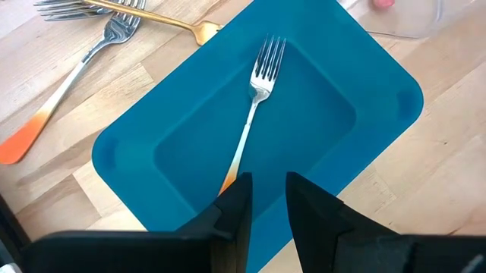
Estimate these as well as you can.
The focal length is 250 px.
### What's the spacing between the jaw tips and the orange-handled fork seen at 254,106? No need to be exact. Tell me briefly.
Close to 12 centimeters.

